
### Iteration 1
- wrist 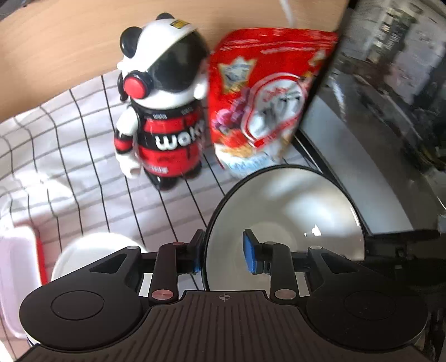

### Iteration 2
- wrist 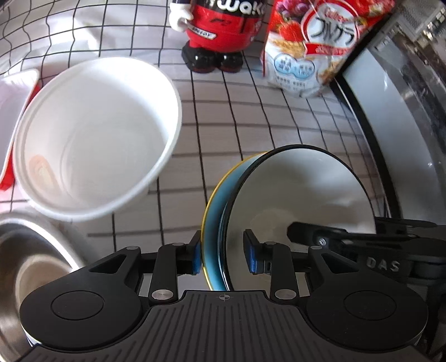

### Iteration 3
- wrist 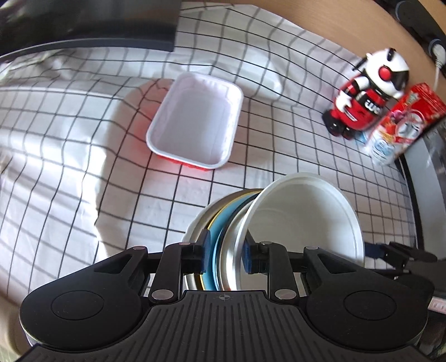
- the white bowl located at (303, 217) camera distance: 187 mm.
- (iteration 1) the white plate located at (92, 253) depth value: 202 mm.
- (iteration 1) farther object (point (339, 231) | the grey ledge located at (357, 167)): The grey ledge located at (357, 167).
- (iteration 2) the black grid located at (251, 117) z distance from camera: 263 mm.
